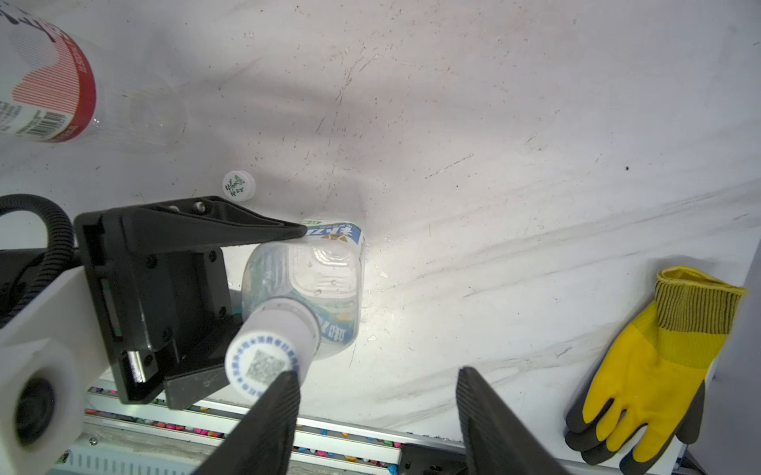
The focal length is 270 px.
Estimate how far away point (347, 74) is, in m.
0.270
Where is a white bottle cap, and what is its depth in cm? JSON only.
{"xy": [276, 342], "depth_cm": 9.9}
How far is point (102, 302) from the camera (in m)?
0.134
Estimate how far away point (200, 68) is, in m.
0.270
